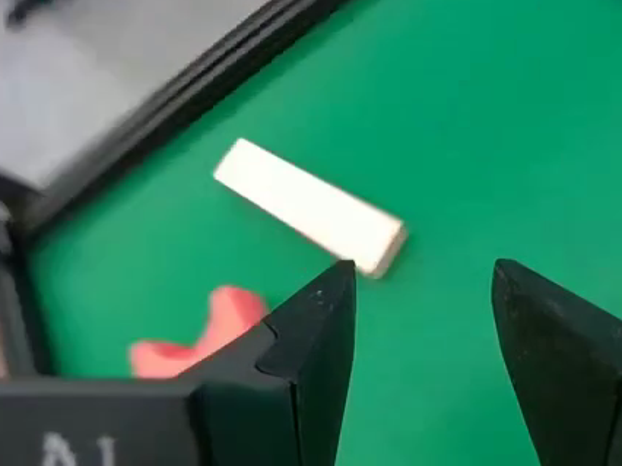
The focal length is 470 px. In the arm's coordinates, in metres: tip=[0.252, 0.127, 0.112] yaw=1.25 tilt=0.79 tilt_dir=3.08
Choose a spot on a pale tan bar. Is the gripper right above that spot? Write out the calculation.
Pale tan bar: pixel (311, 208)
Where the gripper would land: (472, 350)
Offset right in the picture ~ -0.079 m
Offset up in the picture ~ 0.077 m
Picture right, in the arm's axes = (cos(yaw), sin(yaw)) = (cos(1.25), sin(1.25)) = (0.315, 0.949)
Picture up, in the arm's axes = (-sin(yaw), cos(yaw)) = (-0.949, 0.315)
Move = offset right * picture right + offset up * picture up = -0.079 * (0.315, 0.949) + 0.077 * (-0.949, 0.315) = (-0.098, -0.051) m
Target = tip + move = (0.252, 0.127) + (-0.098, -0.051) = (0.154, 0.076) m
Distance to move = sqrt((-0.098)**2 + (-0.051)**2) = 0.110 m
Lined up (within 0.02 m)? 0.110 >= 0.02, so no
